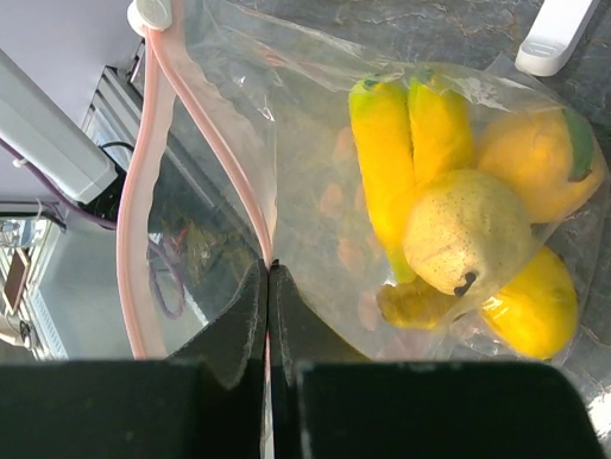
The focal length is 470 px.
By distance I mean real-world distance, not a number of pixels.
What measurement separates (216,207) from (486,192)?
37.0 centimetres

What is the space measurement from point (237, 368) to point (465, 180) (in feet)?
0.73

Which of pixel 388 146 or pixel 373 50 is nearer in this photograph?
pixel 388 146

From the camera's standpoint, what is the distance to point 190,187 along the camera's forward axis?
0.59m

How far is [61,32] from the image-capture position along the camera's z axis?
0.66m

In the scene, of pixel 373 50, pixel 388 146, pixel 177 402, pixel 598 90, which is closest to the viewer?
pixel 177 402

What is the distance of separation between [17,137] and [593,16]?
0.47m

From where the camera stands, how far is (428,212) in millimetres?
267

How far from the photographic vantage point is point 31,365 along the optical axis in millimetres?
34

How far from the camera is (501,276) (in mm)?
255

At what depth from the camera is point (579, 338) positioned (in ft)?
1.13

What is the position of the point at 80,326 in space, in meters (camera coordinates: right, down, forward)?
(-0.396, 0.170, 0.796)

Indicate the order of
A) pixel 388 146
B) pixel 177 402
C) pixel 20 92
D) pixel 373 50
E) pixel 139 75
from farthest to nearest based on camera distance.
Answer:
1. pixel 139 75
2. pixel 373 50
3. pixel 20 92
4. pixel 388 146
5. pixel 177 402

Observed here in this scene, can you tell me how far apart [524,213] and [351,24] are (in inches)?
10.97

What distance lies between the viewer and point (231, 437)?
0.05 metres

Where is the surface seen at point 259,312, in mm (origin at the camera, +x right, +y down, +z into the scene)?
(-10, 18, 103)

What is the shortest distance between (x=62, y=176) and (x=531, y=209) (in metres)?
0.42

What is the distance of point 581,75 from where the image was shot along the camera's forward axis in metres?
0.34

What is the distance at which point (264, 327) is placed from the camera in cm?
9.6

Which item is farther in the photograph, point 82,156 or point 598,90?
point 82,156

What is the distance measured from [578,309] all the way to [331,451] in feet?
1.22

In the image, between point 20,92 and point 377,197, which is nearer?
point 377,197

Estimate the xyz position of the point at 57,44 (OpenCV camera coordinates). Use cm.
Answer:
(-37.4, -27.9, 66.3)
